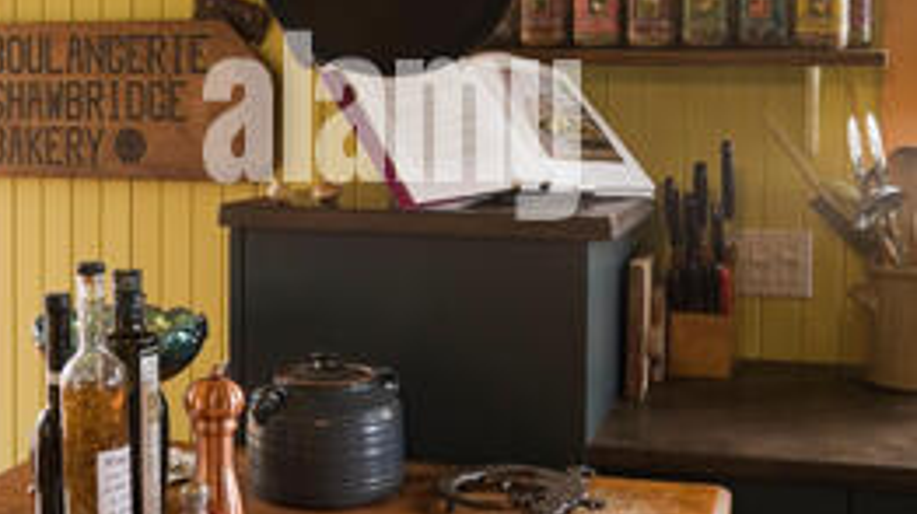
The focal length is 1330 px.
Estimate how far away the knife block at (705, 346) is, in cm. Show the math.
Edges: (701, 312), (701, 380)
Actual span: about 13.0 cm
Span in pixels = 380 - 312 = 68 px
Depth = focal length * actual span / span in pixels = 1330 * 13.0 / 68 = 254.3 cm
